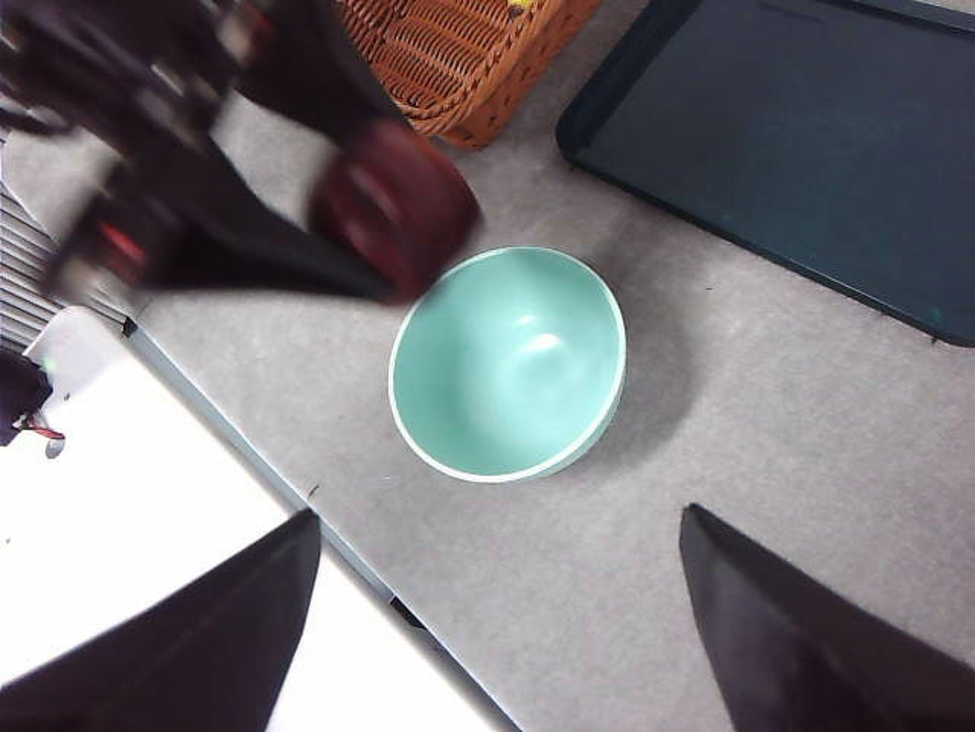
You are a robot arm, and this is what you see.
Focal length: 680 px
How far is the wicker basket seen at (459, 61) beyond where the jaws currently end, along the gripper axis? 41.1 cm
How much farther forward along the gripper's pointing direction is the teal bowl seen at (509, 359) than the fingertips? 24.5 cm
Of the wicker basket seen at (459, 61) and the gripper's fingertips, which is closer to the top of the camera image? The wicker basket seen at (459, 61)
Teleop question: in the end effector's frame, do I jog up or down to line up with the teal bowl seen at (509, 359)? Down
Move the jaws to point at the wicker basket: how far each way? Left by 2.8 cm / up by 9.4 cm
